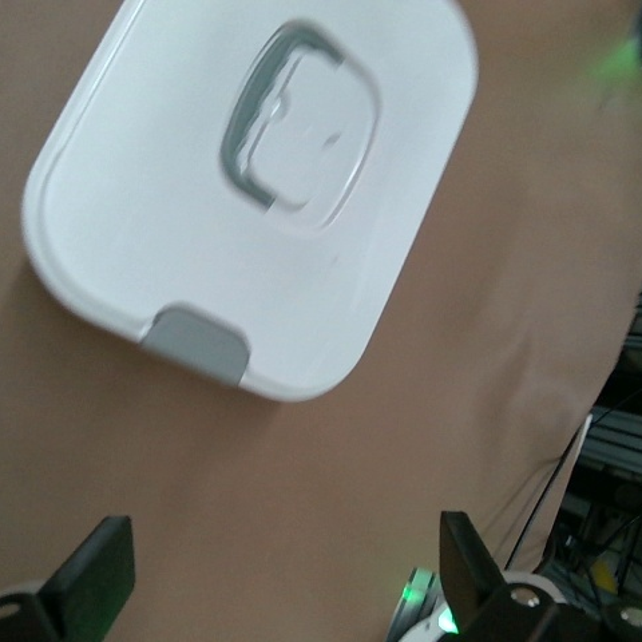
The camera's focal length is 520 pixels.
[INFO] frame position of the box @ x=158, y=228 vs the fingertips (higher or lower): higher
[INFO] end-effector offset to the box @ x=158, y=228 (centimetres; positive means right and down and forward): -8.4, -10.7, 14.3
